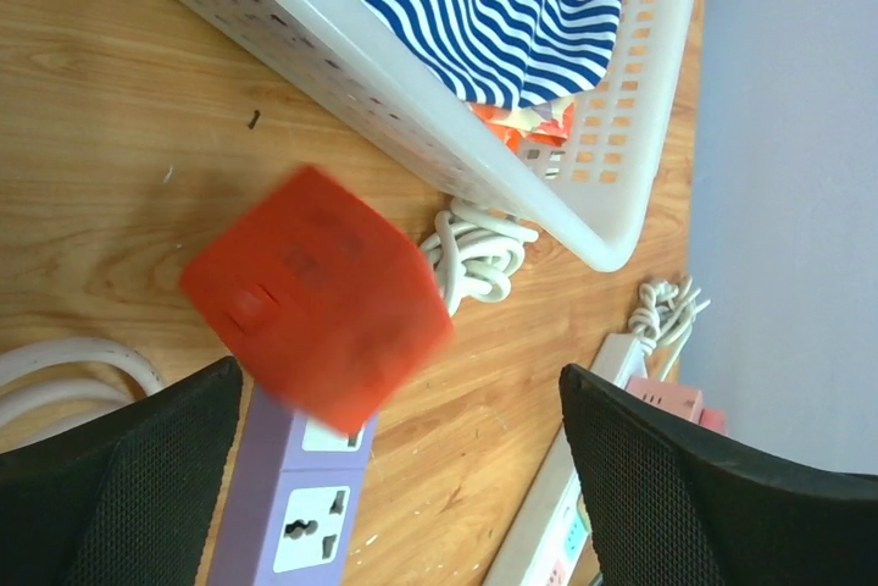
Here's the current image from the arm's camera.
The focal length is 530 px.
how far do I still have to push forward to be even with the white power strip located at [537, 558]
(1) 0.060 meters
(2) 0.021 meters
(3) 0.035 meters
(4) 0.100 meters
(2)
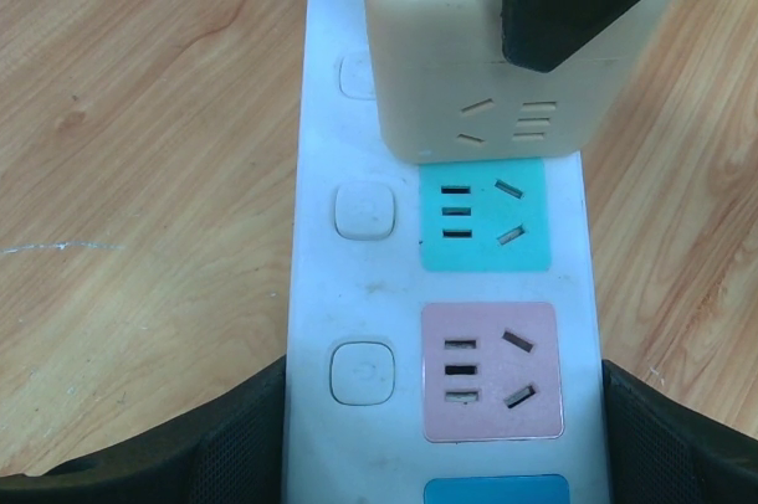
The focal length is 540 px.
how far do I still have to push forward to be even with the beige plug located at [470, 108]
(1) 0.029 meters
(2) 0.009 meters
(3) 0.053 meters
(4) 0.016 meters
(1)
